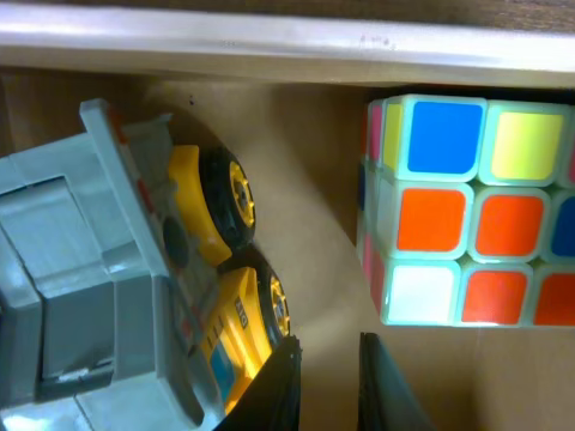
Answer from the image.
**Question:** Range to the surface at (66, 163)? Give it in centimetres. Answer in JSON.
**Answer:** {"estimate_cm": 8.1}

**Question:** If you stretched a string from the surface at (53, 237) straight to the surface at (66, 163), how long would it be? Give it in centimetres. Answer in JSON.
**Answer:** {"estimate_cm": 1.7}

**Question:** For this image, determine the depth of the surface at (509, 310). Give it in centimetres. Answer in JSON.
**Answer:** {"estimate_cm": 9.3}

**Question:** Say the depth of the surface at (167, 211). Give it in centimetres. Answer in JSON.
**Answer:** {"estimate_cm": 9.5}

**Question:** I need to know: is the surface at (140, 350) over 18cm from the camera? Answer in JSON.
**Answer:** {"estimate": false}

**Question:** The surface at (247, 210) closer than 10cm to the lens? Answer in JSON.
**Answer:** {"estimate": false}

